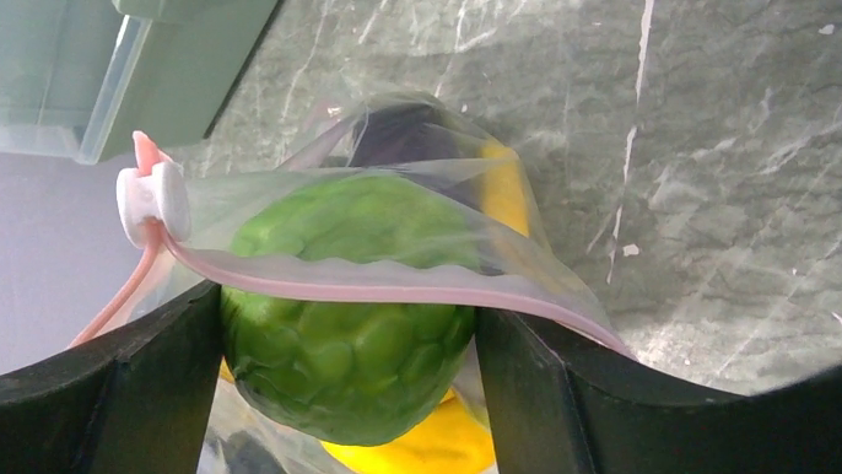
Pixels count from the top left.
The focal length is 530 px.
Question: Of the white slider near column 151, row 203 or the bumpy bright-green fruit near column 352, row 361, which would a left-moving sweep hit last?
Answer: The white slider

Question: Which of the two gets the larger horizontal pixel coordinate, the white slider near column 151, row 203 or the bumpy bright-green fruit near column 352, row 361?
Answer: The bumpy bright-green fruit

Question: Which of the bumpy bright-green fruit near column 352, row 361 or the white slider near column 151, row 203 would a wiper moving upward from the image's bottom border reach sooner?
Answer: The bumpy bright-green fruit

